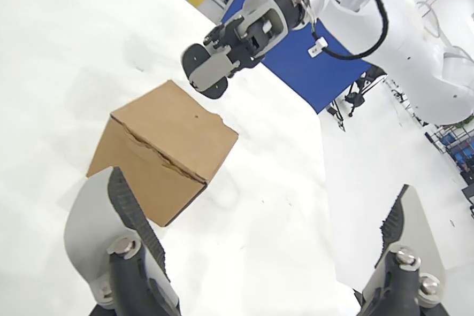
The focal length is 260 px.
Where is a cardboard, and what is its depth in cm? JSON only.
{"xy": [168, 146], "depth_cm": 18.7}
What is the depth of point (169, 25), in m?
0.435
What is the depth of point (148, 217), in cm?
22.8
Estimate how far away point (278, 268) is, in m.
0.304
